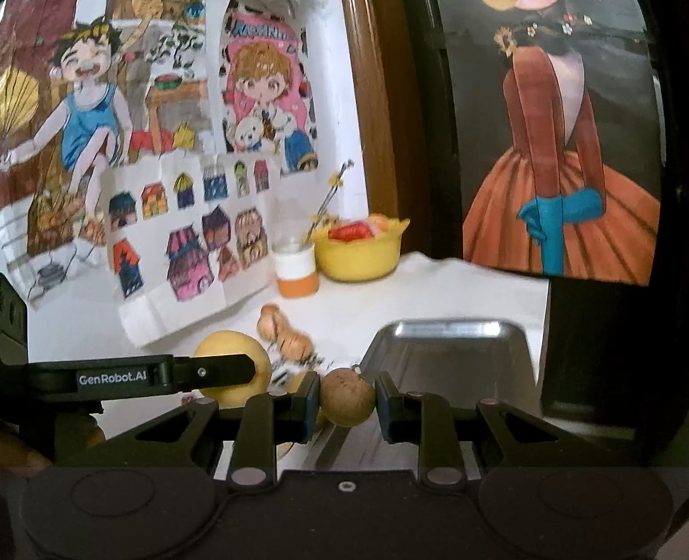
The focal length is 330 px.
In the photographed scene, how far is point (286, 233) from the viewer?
670 mm

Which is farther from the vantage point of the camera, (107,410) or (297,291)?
(297,291)

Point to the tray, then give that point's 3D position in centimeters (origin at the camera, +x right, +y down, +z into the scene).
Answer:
(451, 354), at (13.7, 9.4, 40.4)

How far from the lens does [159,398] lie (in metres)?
0.37

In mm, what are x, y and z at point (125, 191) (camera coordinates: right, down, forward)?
(-304, -127, 383)

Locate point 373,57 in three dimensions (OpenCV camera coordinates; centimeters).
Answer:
(6.6, -51.5, 64.6)

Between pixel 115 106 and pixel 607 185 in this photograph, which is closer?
pixel 115 106

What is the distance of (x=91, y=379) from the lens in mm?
106

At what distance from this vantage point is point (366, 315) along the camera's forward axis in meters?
0.54

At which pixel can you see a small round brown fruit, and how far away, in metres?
(347, 396), 0.114 metres

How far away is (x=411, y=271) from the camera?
2.315 feet

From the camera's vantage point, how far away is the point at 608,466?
43 mm

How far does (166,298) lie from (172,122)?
27.4 centimetres

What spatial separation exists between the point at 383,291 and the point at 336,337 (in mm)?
170

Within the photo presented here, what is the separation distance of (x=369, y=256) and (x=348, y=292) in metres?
0.08

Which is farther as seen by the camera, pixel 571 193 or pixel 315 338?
pixel 571 193

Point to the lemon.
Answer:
(232, 343)

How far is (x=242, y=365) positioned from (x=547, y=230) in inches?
34.72

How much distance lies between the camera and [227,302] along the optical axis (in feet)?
1.80

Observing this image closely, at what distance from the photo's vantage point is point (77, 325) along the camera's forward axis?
0.34 metres
